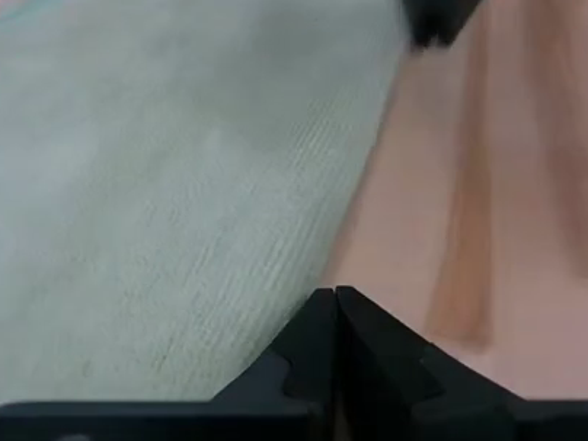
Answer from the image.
The range from the camera to pixel (104, 144) is 16.7 cm.
Looking through the camera, pixel (293, 227) is about 13.8 cm away.
The depth at pixel (83, 121) is 17.8 cm.
Between pixel (102, 26) and pixel (572, 318), the nearer to the camera turns out to be pixel (572, 318).
As far as I can tell, pixel (223, 358) is 11.0 cm from the camera.
Pixel (504, 171) is at a depth of 15.3 cm.
